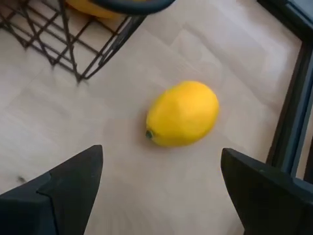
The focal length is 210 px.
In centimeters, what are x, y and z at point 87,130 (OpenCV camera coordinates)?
(-5.7, 1.1, 17.1)

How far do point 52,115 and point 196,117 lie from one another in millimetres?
113

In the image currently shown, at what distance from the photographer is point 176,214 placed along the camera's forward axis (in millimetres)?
182

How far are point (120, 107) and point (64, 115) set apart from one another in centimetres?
4.7

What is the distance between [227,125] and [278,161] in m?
0.06

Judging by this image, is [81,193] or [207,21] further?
[207,21]

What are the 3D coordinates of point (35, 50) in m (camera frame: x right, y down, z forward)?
(-0.101, -0.056, 0.171)

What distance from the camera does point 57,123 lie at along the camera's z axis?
0.538ft

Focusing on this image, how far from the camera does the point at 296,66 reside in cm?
29.0

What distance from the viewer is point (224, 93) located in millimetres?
236

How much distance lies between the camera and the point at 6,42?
0.16 meters

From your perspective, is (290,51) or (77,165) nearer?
(77,165)

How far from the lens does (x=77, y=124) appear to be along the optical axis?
16.9 centimetres

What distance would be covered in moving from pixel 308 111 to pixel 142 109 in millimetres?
194

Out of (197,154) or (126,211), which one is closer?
(126,211)

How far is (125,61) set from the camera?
20.0 cm

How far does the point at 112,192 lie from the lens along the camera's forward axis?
0.547ft
